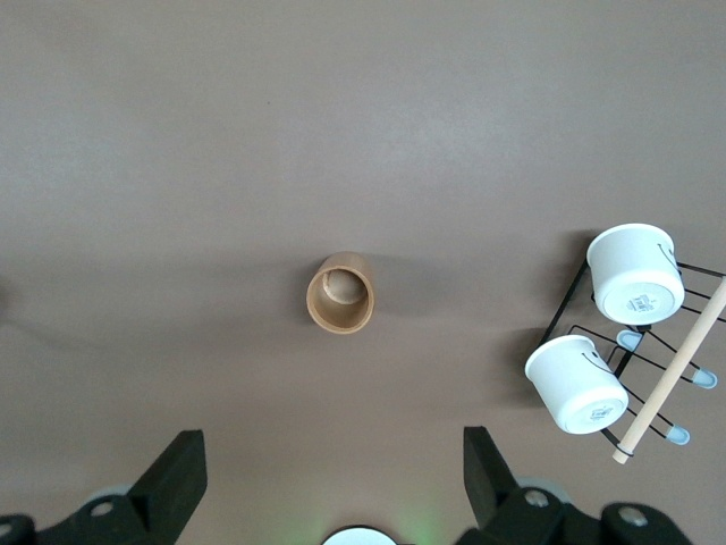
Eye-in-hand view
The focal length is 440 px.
I'm trying to tell which is farther from the camera, the spot at (212, 107) or the spot at (187, 443). Answer in a sentence. -> The spot at (212, 107) lies farther out.
I'm trying to tell which is farther from the camera, the spot at (295, 127) or the spot at (590, 472). Answer in a sentence. -> The spot at (590, 472) lies farther out.
I'm trying to tell which is farther from the camera, the spot at (141, 503) or the spot at (18, 215). Answer in a sentence. -> The spot at (18, 215) lies farther out.
Estimate depth: the spot at (270, 156). Give it in centimeters. Round it. Tell me briefly. -> Somewhere near 60 centimetres.
how far is the spot at (141, 503) from the spot at (18, 215) in real life
Give it in centimeters. Round it. Tell me briefly. -> Estimated: 68 centimetres.
